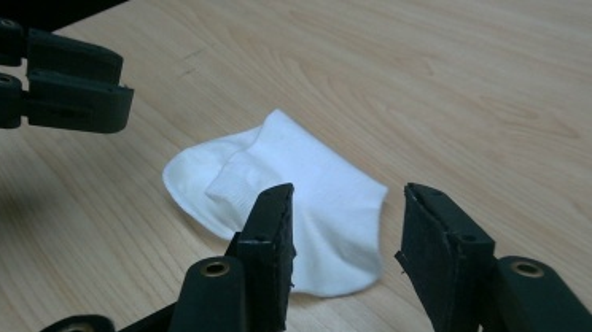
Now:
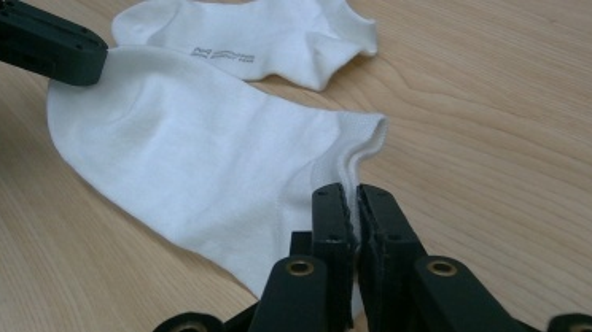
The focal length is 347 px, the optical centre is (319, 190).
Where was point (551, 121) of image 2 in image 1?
out of view
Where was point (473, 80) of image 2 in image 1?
out of view
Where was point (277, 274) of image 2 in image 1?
on the gripper
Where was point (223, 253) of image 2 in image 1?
out of view
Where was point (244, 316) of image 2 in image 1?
on the gripper
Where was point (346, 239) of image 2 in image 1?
on the gripper
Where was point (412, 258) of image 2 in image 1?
on the gripper
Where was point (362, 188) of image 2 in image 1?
on the gripper
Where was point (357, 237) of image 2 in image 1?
on the gripper
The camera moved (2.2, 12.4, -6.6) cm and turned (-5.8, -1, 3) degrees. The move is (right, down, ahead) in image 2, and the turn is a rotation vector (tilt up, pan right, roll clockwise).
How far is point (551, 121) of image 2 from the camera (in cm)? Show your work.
Same point in image 1: out of view, so can't triangulate
Depth by eye ≈ 16.9 cm
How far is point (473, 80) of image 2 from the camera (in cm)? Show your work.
Same point in image 1: out of view, so can't triangulate
Depth by eye ≈ 19.0 cm
